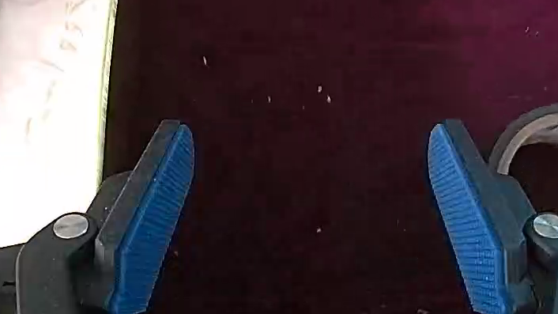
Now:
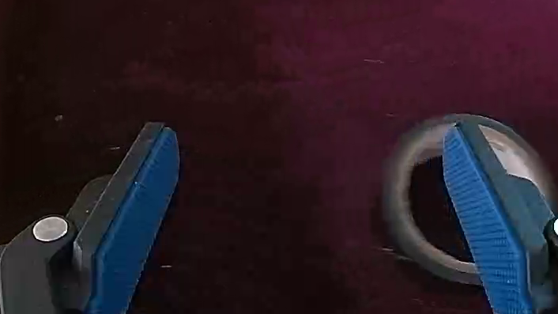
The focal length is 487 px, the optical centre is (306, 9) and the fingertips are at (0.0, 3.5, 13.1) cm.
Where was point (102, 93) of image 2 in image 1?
[242, 40]
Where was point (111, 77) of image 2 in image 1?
[251, 24]
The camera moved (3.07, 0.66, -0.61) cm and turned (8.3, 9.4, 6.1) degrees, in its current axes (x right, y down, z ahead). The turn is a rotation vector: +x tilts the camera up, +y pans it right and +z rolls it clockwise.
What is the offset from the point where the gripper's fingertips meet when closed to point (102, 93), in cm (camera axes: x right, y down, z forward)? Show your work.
Match in image 1: (242, 40)
Lens distortion: too large to triangulate
Estimated depth ≈ 16.4 cm
Right of the camera ≈ -7.4 cm
Down from the camera ≈ 3.0 cm
Offset = (right, down, depth) - fingertips = (-7.4, 3.0, 16.4) - (0.0, 3.5, 13.1) = (-7.4, -0.5, 3.3) cm
Between the fingers? no
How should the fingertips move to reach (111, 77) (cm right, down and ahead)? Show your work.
Match in image 1: (251, 24)
Lens distortion: too large to triangulate
Estimated depth ≈ 16.9 cm
Right of the camera ≈ -7.3 cm
Down from the camera ≈ 2.5 cm
Offset = (right, down, depth) - fingertips = (-7.3, 2.5, 16.9) - (0.0, 3.5, 13.1) = (-7.3, -1.0, 3.8) cm
Between the fingers? no
